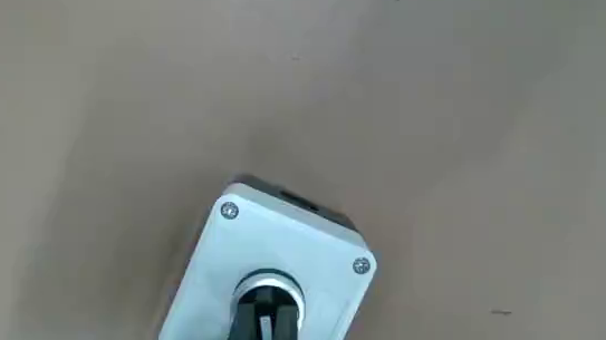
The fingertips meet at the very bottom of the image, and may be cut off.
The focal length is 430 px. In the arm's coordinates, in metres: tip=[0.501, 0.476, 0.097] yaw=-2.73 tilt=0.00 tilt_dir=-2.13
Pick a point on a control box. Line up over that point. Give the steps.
Control box: pixel (315, 258)
Going straight down, the gripper lands at: (278, 254)
Error right in the image ~ 0.018 m
Error up in the image ~ 0.018 m
Image right, in the arm's axes = (cos(yaw), sin(yaw)) = (cos(-2.73), sin(-2.73)) = (-0.916, -0.400)
Image up, in the arm's axes = (-sin(yaw), cos(yaw)) = (0.400, -0.916)
Move = error right * image right + error up * image up = 0.018 * (-0.916, -0.400) + 0.018 * (0.400, -0.916) = (-0.009, -0.024) m
Target = tip + move = (0.501, 0.476) + (-0.009, -0.024) = (0.492, 0.452) m
Distance to move = sqrt((-0.009)**2 + (-0.024)**2) = 0.026 m
Lined up before moving (within 0.02 m)? 0.026 >= 0.02, so no
